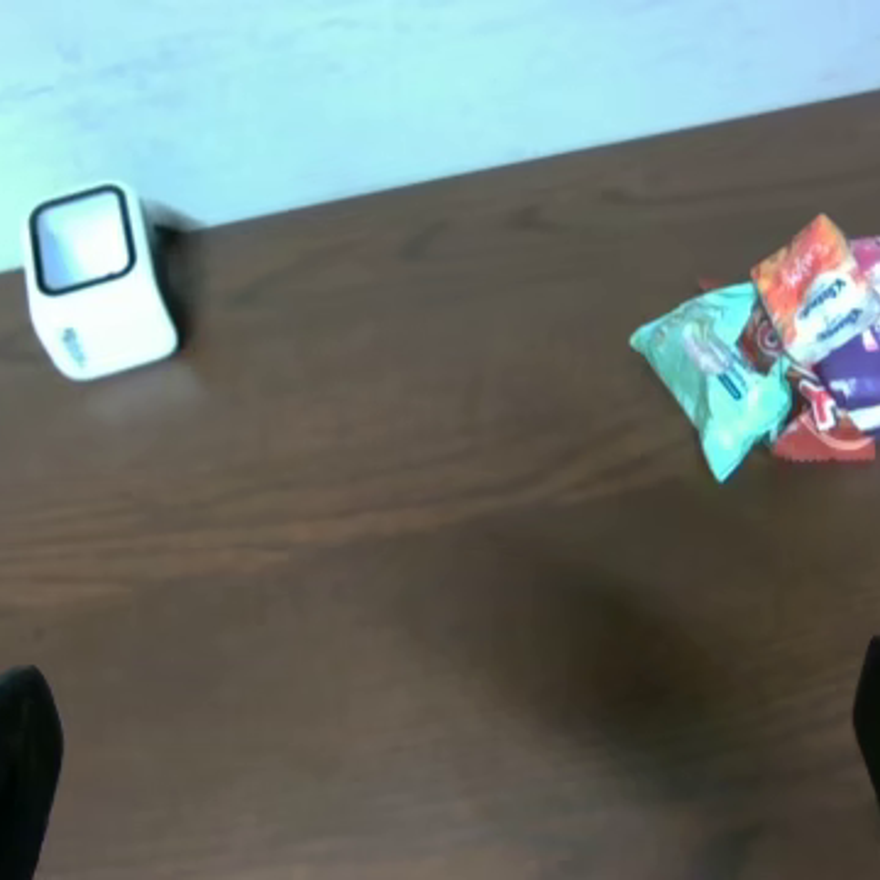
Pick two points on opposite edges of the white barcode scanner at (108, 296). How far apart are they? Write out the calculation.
Actual size ≈ 13.7 cm
Edges: (108, 184), (108, 372)
Size in the image = 372 − 184 = 188 px
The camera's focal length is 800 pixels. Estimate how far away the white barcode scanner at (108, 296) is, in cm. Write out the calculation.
Distance from the camera = focal length × actual size ÷ size in the image = 800 × 13.7 ÷ 188 = 58.3 cm
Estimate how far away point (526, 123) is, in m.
0.65
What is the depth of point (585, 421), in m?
0.49
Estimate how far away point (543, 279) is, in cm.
57.8
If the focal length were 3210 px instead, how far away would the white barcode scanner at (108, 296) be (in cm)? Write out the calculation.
Distance from the camera = focal length × actual size ÷ size in the image = 3210 × 13.7 ÷ 188 = 233.9 cm
